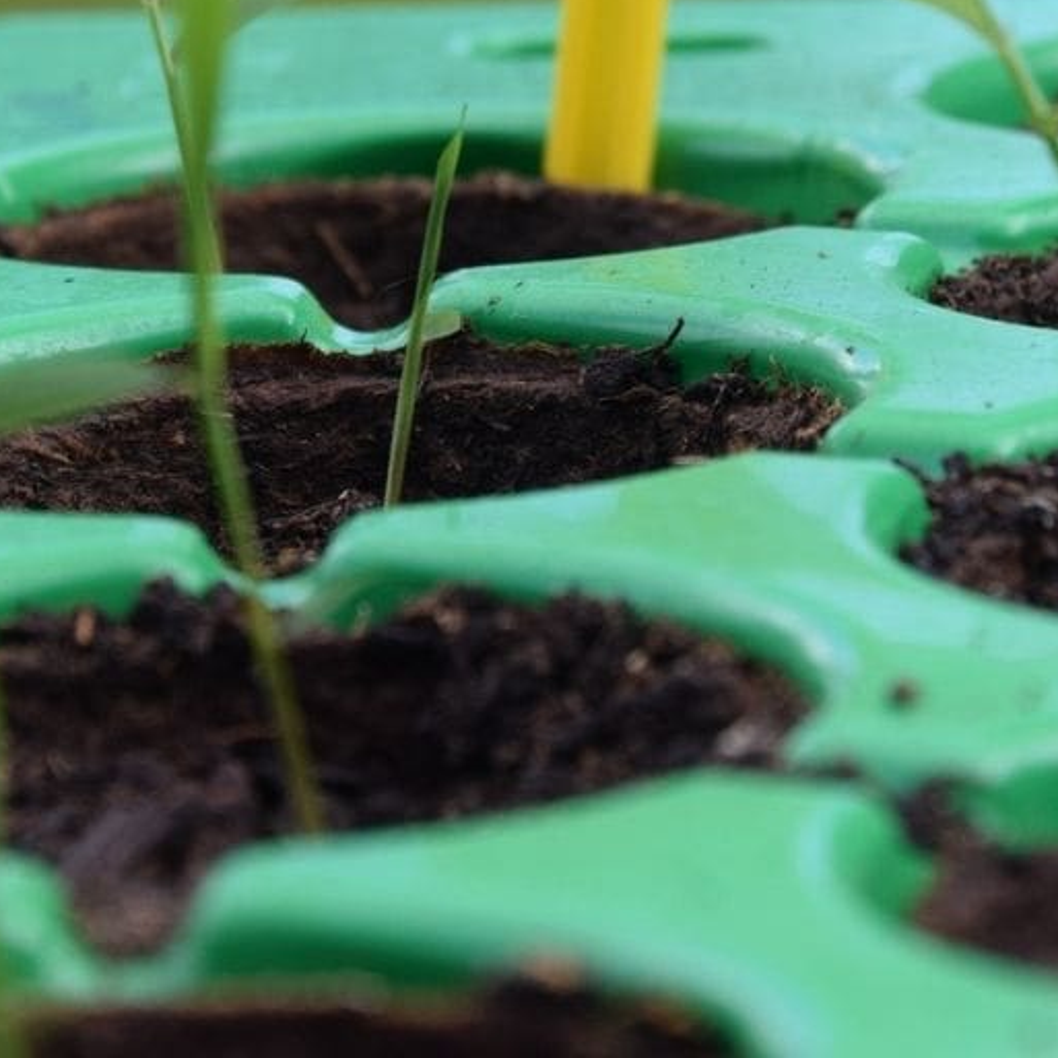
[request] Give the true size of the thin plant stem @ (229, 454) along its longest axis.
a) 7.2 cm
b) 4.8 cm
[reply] b
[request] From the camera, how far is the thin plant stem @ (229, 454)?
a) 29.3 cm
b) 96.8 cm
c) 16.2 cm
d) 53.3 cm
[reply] a
